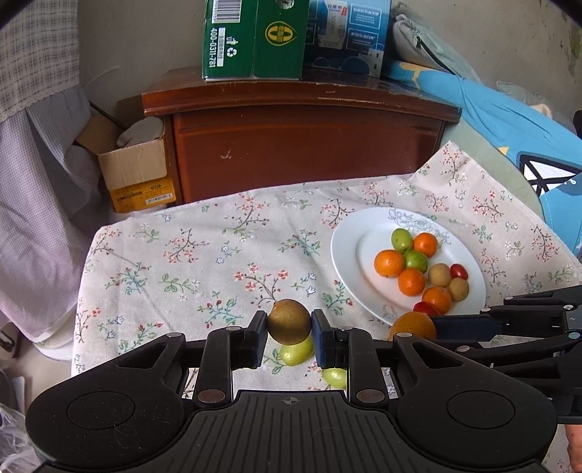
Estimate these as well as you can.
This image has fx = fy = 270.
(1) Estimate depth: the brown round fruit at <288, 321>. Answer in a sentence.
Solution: Judging by eye, the brown round fruit at <288, 321> is 0.138 meters from the camera.
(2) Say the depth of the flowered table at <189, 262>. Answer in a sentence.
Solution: The range from the camera to the flowered table at <189, 262> is 0.286 meters.
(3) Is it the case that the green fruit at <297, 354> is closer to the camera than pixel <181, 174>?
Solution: Yes.
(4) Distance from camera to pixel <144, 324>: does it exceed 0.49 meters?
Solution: No.
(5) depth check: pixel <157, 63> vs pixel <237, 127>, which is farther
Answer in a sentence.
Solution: Measured from the camera, the farther of pixel <157, 63> and pixel <237, 127> is pixel <157, 63>.
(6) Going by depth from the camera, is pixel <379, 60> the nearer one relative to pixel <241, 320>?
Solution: No.
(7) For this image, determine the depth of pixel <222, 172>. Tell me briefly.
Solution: The camera is separated from pixel <222, 172> by 0.338 meters.
